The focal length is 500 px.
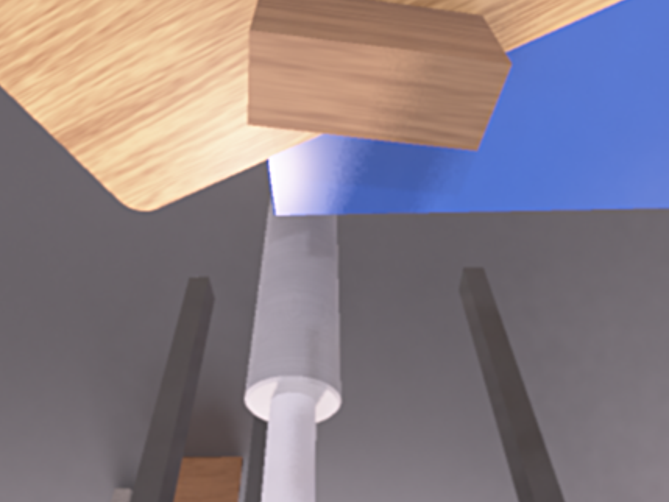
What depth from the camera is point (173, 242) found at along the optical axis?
1.425 m

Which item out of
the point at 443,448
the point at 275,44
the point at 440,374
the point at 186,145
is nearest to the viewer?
the point at 275,44

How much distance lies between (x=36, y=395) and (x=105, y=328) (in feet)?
2.063

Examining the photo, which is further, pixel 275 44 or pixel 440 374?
pixel 440 374

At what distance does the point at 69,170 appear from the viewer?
4.077 ft

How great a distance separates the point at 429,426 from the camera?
2.259 metres

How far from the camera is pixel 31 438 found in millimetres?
2318

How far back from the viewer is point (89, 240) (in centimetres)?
141.7

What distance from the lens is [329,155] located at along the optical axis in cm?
29.4

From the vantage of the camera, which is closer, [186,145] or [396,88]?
[396,88]

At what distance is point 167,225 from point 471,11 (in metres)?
1.260

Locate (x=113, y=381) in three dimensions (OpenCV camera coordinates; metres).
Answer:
(-0.879, 0.516, 1.961)

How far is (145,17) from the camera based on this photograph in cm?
23.7

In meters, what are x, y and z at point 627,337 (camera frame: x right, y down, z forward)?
(1.039, 0.306, 1.784)

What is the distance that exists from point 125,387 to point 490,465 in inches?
71.79

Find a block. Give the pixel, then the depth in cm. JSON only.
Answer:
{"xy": [371, 69], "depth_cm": 20.1}

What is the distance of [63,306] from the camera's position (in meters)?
1.626

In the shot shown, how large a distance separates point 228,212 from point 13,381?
1312mm
